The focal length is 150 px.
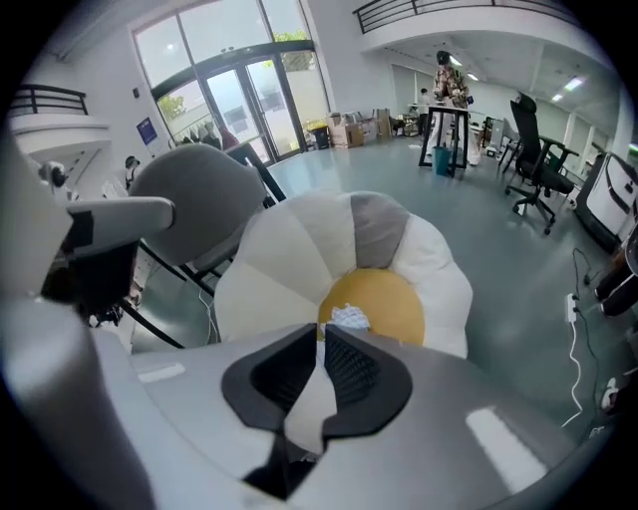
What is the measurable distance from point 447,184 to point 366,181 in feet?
2.636

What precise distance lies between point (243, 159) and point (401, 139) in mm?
3674

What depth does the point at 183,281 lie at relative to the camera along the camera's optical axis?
1076 millimetres

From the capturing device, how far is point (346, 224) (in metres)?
0.543

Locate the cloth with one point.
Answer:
(349, 319)

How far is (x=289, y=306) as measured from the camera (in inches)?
16.78

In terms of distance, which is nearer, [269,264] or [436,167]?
[269,264]

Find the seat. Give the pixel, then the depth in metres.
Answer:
[289, 259], 0.465 metres

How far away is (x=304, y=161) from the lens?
248.6 centimetres

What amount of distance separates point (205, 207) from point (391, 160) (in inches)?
85.92

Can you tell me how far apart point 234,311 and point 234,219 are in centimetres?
25.3

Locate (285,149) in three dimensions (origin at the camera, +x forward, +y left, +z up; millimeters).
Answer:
(2854, 827, 2230)

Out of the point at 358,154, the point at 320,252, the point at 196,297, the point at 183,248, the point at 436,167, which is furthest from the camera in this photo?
the point at 358,154

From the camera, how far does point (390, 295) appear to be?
0.451 m

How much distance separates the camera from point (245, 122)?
7.036 ft

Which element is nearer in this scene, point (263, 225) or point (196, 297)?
point (263, 225)

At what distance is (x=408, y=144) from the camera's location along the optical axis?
2.280 m

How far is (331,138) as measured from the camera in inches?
112.49

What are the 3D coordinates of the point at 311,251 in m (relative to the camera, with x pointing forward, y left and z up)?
(0.507, 0.041, 0.003)
